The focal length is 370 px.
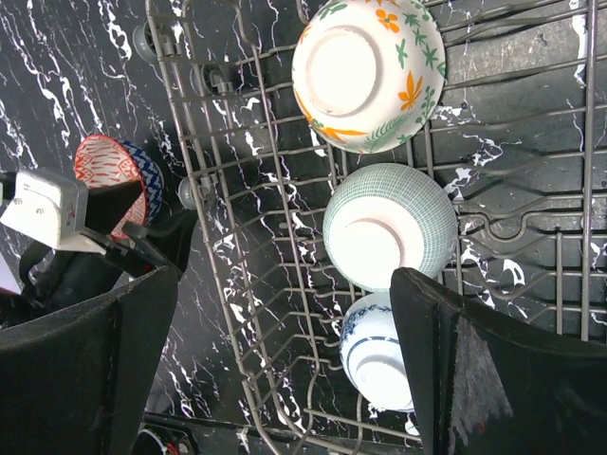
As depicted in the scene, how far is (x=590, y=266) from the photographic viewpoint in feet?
0.869

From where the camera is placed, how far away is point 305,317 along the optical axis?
41.3 centimetres

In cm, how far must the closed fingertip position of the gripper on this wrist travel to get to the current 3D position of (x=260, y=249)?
26.6

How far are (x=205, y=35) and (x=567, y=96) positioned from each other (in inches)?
12.08

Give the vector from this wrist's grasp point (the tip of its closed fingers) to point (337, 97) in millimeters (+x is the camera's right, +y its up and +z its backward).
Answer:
(30, 106, -99)

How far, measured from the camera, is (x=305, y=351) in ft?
1.413

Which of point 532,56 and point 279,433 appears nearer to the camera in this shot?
point 532,56

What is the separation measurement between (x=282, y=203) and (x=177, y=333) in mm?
290

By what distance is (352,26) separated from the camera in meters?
0.232

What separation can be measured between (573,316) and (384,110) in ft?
0.698

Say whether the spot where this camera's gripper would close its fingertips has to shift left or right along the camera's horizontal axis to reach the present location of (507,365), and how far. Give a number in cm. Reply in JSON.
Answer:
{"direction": "right", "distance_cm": 4.6}

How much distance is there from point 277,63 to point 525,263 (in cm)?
26.5

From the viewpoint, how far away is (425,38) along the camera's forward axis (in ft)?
0.800

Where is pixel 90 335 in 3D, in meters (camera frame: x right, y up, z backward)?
(-0.049, -0.024, -0.085)

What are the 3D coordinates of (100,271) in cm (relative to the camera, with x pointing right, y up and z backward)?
(-17.6, -3.5, -31.9)

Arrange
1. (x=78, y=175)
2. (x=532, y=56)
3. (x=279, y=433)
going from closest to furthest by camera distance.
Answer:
(x=532, y=56), (x=78, y=175), (x=279, y=433)

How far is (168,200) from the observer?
0.457m

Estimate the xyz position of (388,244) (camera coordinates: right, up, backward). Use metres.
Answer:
(0.059, -0.009, -0.261)

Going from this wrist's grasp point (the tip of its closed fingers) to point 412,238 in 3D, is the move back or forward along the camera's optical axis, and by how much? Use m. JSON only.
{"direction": "forward", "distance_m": 0.114}

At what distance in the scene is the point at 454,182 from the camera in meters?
0.292

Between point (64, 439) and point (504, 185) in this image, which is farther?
point (504, 185)

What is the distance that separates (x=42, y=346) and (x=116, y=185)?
0.332 m

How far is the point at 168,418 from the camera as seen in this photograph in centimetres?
64.8

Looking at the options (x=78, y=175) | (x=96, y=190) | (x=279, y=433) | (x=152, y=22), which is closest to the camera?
(x=152, y=22)

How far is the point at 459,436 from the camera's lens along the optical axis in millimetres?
90

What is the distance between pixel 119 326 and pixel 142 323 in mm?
16

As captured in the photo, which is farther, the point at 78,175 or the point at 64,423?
the point at 78,175
